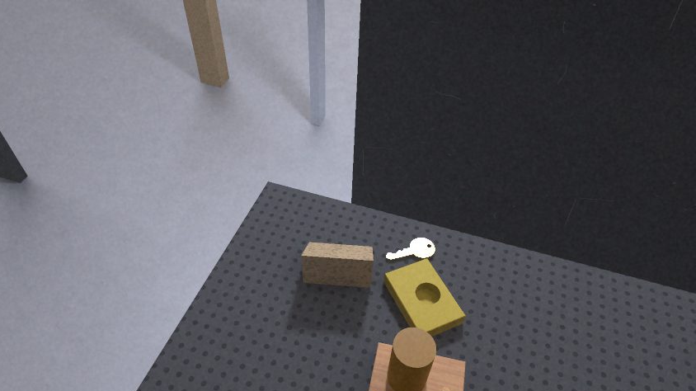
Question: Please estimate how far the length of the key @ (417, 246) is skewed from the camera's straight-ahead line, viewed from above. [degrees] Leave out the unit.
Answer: 80

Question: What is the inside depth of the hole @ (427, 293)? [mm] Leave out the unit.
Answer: 10

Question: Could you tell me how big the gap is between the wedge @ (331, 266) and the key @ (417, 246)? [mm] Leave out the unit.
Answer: 12

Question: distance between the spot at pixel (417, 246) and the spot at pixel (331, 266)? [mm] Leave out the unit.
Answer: 90

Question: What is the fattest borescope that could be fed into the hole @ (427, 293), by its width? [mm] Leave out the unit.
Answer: 21

